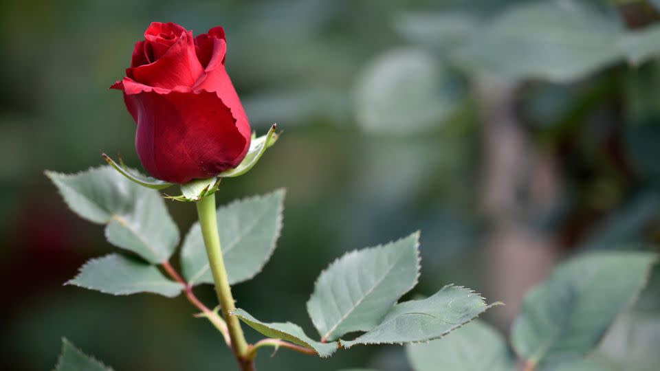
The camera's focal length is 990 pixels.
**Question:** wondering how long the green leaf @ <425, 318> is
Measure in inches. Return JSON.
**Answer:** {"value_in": 2.0}

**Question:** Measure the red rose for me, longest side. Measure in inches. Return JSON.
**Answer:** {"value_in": 2.0}

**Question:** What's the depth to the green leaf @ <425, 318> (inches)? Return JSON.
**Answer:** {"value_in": 12.2}

